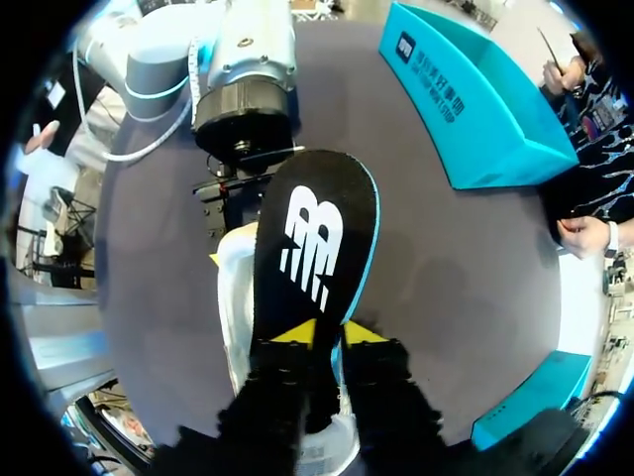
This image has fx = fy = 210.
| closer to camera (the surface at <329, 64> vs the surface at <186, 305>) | The surface at <186, 305>. |
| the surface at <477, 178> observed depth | 8.2 inches. |
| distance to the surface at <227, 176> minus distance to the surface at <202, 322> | -1.5 inches. |
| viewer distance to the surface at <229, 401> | 7.5 inches. |
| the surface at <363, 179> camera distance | 3.6 inches. |
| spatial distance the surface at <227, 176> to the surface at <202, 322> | 6.8 inches. |
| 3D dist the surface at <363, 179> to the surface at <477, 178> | 8.5 inches. |
